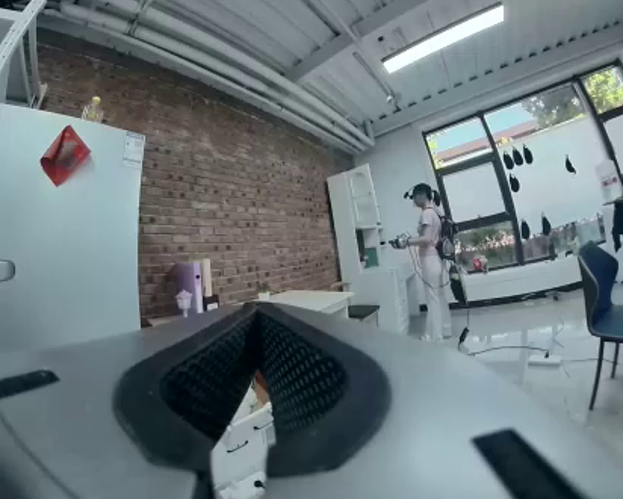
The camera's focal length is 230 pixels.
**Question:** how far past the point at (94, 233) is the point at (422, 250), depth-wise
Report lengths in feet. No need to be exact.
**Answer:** 6

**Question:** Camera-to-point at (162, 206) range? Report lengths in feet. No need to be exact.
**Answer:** 4

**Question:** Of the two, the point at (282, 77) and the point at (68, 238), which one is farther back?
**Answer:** point at (282, 77)

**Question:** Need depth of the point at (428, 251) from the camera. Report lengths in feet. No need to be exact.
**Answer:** 7

